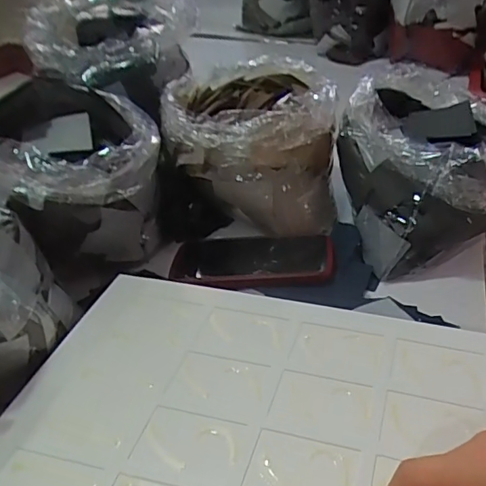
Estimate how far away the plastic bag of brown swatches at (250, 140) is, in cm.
60.9
